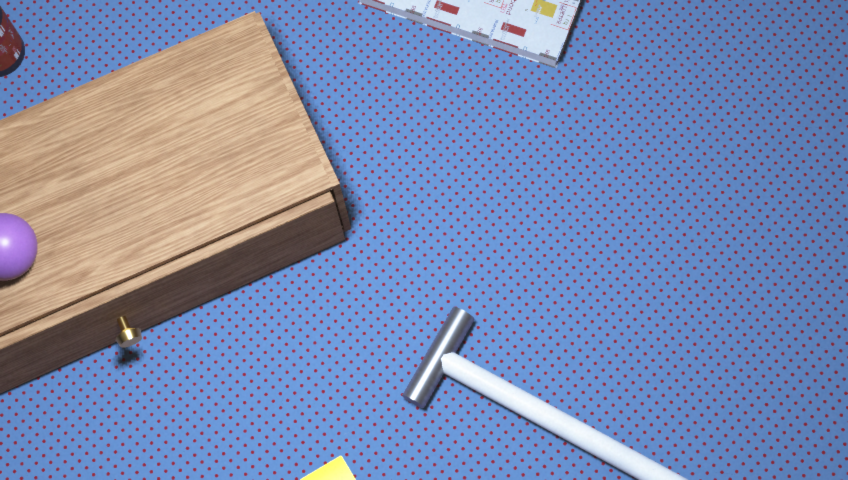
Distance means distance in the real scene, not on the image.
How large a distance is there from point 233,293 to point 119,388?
15.9 centimetres

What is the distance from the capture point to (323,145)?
183.3 centimetres

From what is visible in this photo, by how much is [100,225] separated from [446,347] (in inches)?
15.01

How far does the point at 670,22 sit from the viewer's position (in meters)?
1.86

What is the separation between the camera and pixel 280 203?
165.3cm

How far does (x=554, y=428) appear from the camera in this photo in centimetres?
170.9

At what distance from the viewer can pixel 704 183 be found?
1804mm

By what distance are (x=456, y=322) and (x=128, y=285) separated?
347 millimetres

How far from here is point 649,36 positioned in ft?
6.09

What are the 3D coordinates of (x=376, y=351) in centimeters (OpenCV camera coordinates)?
(-5.1, 12.0, 176.2)

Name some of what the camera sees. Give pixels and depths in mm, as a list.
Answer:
- hammer (519,401): 1715 mm

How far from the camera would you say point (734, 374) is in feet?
5.71

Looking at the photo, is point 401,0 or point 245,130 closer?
point 245,130

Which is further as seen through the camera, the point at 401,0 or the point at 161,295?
the point at 401,0

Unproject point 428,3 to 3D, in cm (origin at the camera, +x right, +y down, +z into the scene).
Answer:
(0.5, -26.7, 185.5)

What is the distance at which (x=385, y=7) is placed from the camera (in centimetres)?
186.9

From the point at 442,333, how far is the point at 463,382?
56 millimetres

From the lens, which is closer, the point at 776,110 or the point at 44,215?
the point at 44,215
